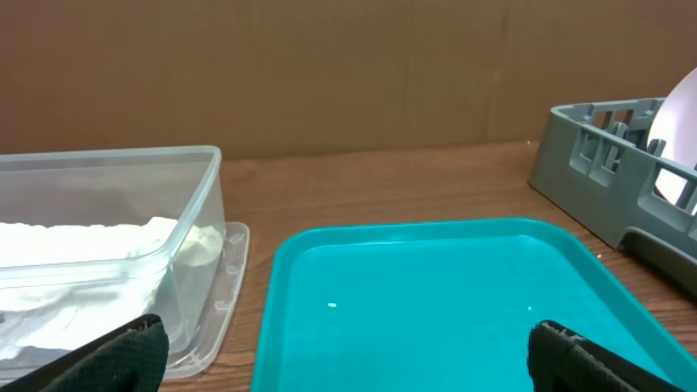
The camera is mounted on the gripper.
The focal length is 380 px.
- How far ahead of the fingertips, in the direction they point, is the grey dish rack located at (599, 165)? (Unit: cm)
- 31.7 centimetres
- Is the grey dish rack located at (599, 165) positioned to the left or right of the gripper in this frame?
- Right
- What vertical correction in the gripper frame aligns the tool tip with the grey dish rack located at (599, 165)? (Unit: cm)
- 7.3 centimetres down
